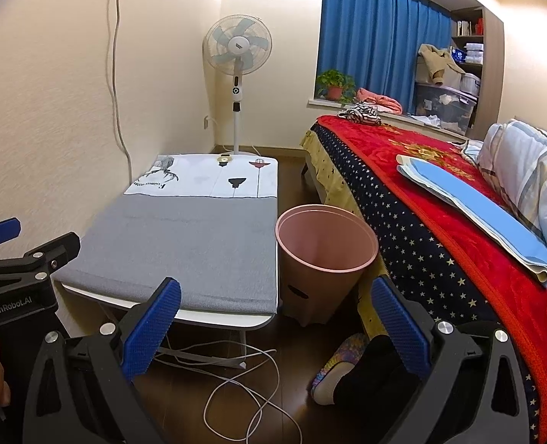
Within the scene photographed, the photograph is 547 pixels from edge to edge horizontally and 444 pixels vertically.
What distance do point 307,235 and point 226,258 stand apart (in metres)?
0.30

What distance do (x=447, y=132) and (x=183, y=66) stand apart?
7.537 feet

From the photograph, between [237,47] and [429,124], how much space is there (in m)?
1.79

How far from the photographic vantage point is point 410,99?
6.843 feet

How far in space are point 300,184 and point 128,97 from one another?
1173mm

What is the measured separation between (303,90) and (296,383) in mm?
1826

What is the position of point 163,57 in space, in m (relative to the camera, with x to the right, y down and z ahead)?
(-0.447, -0.657, 0.695)

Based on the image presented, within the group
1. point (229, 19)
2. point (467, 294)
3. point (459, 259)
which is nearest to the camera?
point (467, 294)

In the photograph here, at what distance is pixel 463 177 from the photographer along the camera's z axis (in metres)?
0.60

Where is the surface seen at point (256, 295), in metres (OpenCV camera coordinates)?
(-0.027, 0.118, 0.363)

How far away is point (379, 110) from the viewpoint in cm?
164.8

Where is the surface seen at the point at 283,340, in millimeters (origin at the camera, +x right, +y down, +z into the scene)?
(28, 335, 604)

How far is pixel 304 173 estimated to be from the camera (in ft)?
5.29

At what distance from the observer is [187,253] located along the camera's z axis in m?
0.44

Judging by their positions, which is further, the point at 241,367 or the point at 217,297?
the point at 241,367

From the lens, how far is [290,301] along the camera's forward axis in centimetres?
57.6

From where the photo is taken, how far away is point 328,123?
109.2 centimetres

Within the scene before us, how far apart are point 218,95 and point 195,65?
1.746 feet

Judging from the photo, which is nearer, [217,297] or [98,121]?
[217,297]

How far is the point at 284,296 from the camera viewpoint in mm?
581

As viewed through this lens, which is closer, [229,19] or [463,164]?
[463,164]

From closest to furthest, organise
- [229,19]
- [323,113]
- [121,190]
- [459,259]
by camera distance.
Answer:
[459,259] → [121,190] → [229,19] → [323,113]

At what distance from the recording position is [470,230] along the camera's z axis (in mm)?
316
